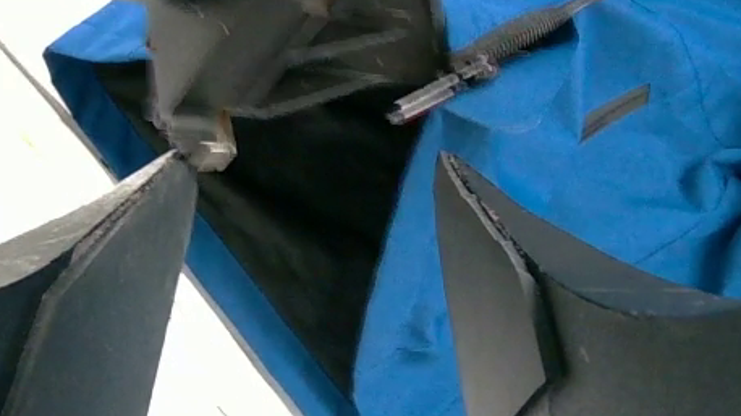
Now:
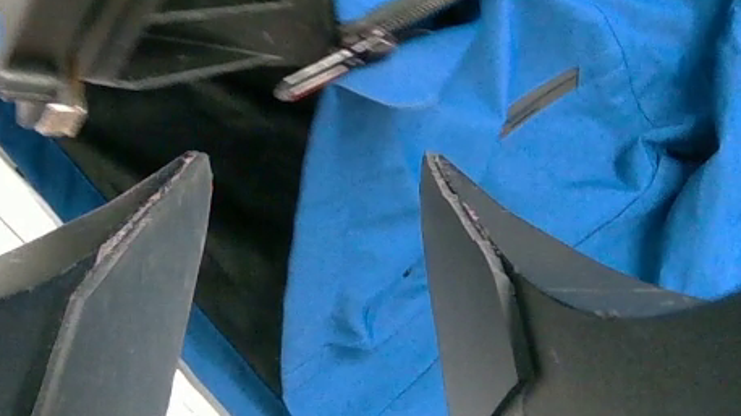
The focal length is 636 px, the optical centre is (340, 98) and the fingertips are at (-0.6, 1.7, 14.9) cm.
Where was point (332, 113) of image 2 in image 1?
[436, 135]
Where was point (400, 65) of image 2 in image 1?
[503, 89]
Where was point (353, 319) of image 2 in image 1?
[426, 326]
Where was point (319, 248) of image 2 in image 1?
[405, 259]
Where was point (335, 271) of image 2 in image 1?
[417, 281]
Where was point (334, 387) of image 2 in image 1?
[400, 389]
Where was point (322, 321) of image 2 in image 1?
[398, 327]
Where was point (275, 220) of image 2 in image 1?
[370, 234]
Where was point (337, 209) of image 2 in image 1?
[427, 223]
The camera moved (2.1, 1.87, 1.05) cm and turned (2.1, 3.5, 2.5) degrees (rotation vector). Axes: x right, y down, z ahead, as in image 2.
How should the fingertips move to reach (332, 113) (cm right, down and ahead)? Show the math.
Match in image 1: (436, 135)
Lens distortion: small
Corrected for the turn = (436, 135) rotated by (-2.1, -3.5, -2.5) degrees = (399, 155)
Shift in x = 399 − 332 = 67 px
Pixels from centre = 399 − 340 = 59 px
Depth = (focal length × move right − pixels from centre × move ahead) / shift = (636 × 2.1 − 59 × 1.05) / 67 = (1335.6 − 61.95) / 67 = 1273.65 / 67 = 19.0 cm
Right of the camera = (x − centre x) × depth / focal length = (332 − 340) × 19.0 / 636 = -0.2 cm
Down from the camera = (y − centre y) × depth / focal length = (113 − 98) × 19.0 / 636 = 0.4 cm
Offset = (right, down, depth) − fingertips = (-0.2, 0.4, 19.0) − (-0.6, 1.7, 14.9) = (0.4, -1.3, 4.1) cm
Is that point where the fingertips would close? no
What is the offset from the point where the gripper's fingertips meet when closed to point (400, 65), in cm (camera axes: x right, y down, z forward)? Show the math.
Match in image 1: (503, 89)
Lens distortion: small
Corrected for the turn = (503, 89) rotated by (-2.1, -3.5, -2.5) degrees = (462, 106)
Shift in x = 462 − 400 = 62 px
Pixels from centre = 462 − 340 = 122 px
Depth = (focal length × move right − pixels from centre × move ahead) / shift = (636 × 2.1 − 122 × 1.05) / 62 = (1335.6 − 128.1) / 62 = 1207.5 / 62 = 19.5 cm
Right of the camera = (x − centre x) × depth / focal length = (400 − 340) × 19.5 / 636 = 1.8 cm
Down from the camera = (y − centre y) × depth / focal length = (65 − 98) × 19.5 / 636 = -1.0 cm
Offset = (right, down, depth) − fingertips = (1.8, -1.0, 19.5) − (-0.6, 1.7, 14.9) = (2.4, -2.7, 4.6) cm
Is that point where the fingertips would close? no
